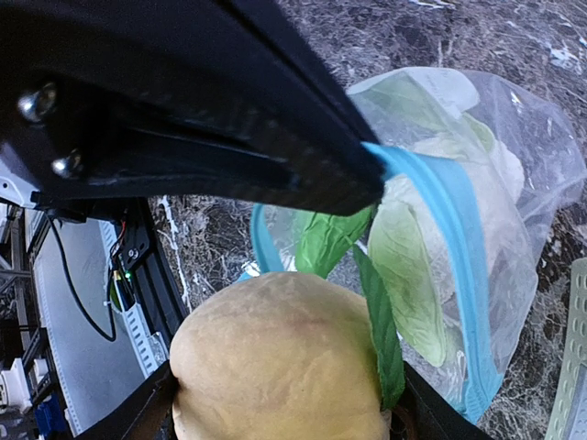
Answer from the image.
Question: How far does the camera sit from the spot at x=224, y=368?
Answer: 66 millimetres

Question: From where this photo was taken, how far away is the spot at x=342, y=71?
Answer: 280 millimetres

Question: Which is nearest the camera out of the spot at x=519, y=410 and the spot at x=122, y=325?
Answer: the spot at x=519, y=410

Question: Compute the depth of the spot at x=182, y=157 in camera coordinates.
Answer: 63 millimetres

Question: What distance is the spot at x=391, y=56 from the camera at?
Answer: 256 millimetres

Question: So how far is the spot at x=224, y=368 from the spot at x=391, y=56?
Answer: 291 millimetres

